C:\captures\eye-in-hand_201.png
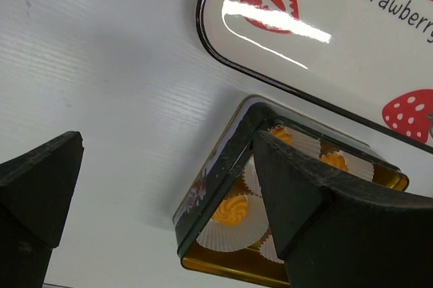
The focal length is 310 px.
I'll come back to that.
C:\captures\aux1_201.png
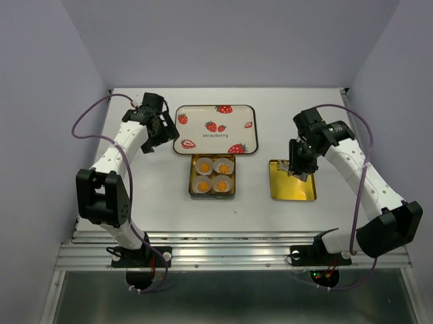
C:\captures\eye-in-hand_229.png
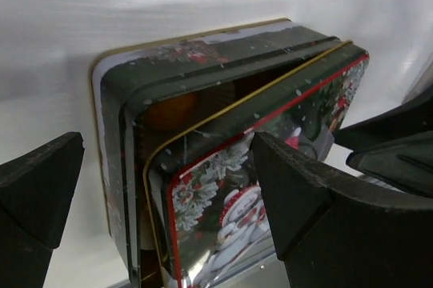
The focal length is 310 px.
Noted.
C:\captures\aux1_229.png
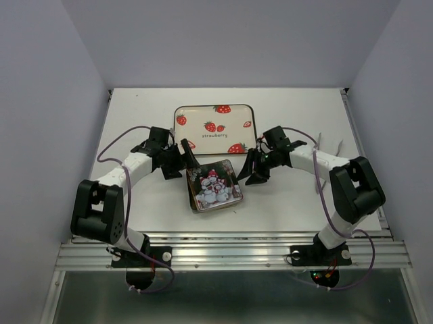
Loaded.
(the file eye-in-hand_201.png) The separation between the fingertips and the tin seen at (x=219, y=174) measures 14.4 cm.
